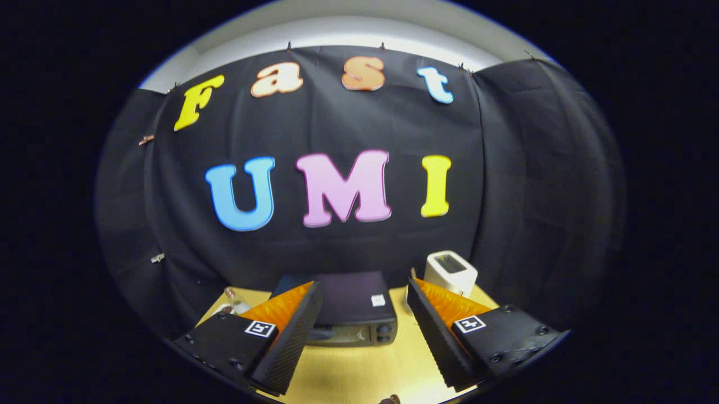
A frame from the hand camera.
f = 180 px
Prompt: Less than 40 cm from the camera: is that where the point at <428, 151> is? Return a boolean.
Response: false

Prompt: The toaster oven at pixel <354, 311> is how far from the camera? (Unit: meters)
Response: roughly 0.302 m

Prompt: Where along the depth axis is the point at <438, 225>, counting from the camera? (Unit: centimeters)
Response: roughly 72.6 cm

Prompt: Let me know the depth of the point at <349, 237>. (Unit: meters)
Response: roughly 0.676 m

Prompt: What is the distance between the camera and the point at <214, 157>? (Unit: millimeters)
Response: roughly 525 mm

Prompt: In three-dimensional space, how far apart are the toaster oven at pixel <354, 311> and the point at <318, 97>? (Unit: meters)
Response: roughly 0.775 m

